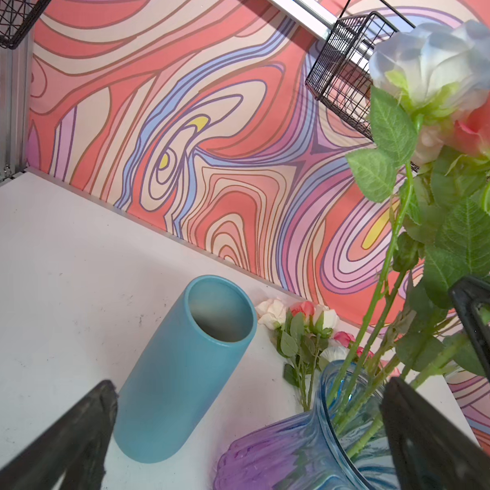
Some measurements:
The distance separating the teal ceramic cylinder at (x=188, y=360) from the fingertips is 5in.
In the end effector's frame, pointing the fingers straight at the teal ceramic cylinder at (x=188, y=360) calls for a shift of 2in to the left and 4in down.
